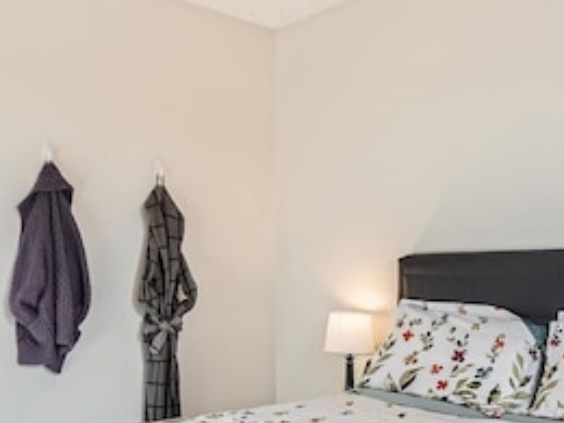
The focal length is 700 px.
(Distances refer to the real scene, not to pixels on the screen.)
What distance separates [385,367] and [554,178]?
1014 millimetres

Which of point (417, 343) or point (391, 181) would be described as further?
point (391, 181)

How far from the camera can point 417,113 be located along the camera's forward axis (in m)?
3.47

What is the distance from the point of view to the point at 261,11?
12.9ft

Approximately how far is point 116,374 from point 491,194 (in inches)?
74.4

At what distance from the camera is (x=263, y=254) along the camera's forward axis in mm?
4029

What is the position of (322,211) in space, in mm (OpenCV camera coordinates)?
(205, 10, 3874)

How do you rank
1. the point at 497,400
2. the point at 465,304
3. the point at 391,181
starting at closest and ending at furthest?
the point at 497,400
the point at 465,304
the point at 391,181

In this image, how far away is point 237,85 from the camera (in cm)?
397

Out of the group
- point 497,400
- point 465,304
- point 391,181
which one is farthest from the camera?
point 391,181

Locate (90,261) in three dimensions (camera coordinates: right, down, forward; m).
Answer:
(-0.90, 0.24, 3.20)

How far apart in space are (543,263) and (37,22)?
237 centimetres

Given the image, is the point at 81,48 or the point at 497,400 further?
the point at 81,48

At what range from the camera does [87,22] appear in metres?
3.30

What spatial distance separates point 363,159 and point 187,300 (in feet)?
3.79

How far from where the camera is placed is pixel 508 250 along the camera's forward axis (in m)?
3.01

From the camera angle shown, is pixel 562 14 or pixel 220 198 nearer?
pixel 562 14

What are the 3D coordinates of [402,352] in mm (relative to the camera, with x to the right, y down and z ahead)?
(480, 580, 2883)

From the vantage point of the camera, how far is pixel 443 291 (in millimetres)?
3134

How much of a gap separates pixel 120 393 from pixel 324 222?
142 centimetres

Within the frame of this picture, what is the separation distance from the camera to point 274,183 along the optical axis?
4127 mm

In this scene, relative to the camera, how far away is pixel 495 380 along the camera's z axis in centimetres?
256

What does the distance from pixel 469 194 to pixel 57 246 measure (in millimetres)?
1825
